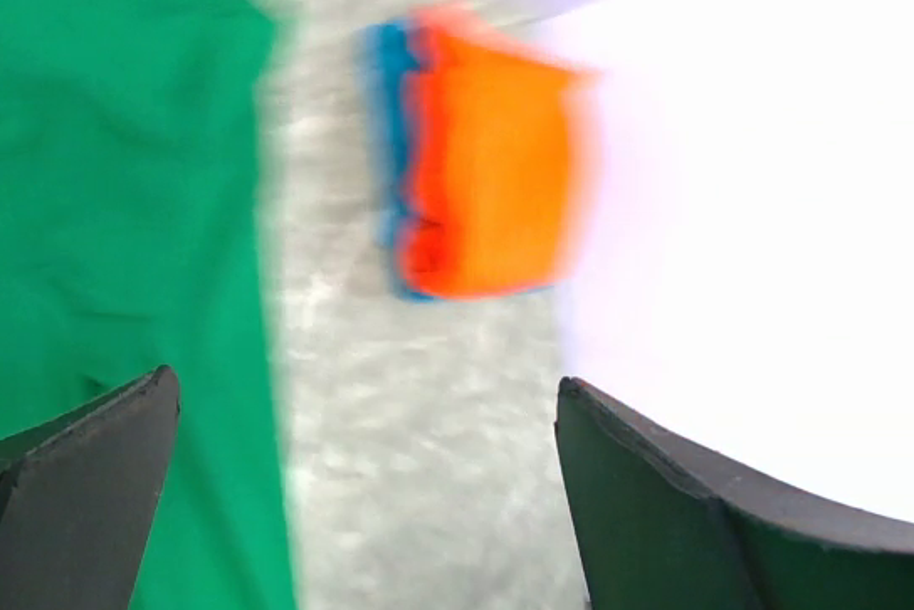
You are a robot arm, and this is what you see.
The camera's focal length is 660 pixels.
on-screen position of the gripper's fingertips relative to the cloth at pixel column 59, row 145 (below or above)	below
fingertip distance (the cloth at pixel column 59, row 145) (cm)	23.4
